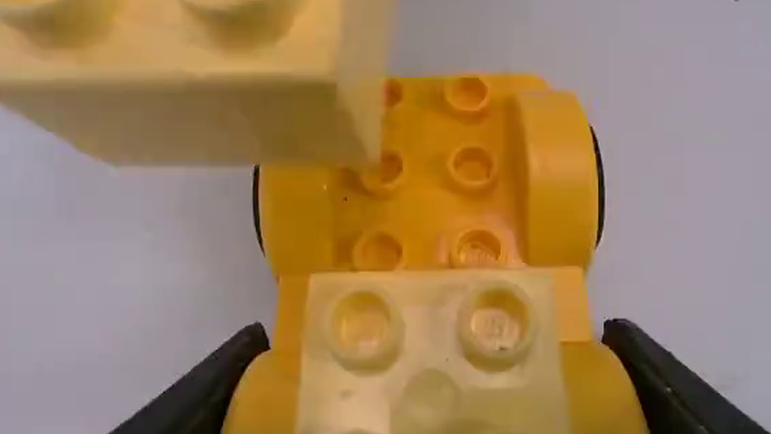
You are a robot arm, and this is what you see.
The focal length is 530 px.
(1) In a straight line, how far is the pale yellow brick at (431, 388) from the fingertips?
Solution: About 32 mm.
